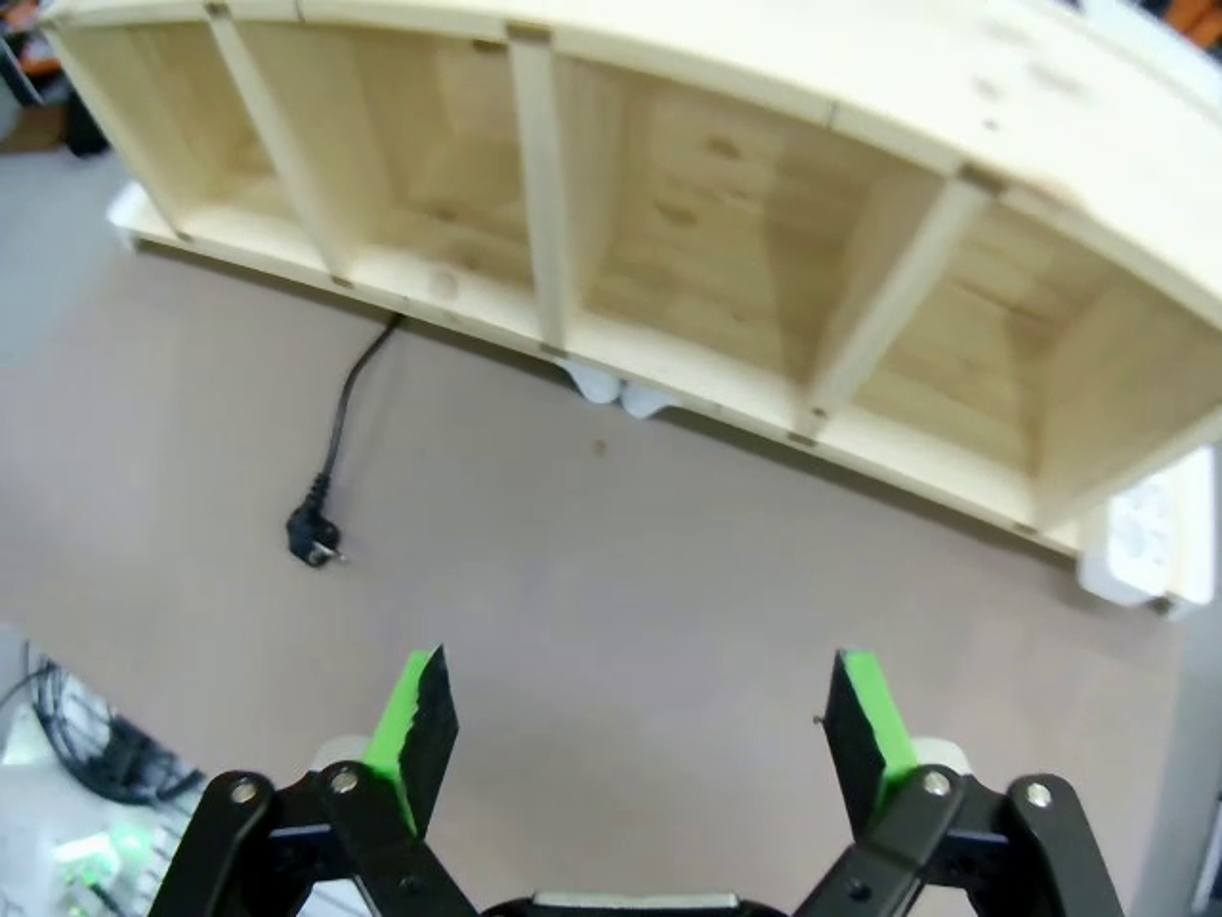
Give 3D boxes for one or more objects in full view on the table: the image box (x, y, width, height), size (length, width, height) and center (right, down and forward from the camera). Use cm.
1. black power plug: [286, 315, 117, 254]; [19.2, 4.5, 2.4]; [-20.5, -1.0, 51.4] cm

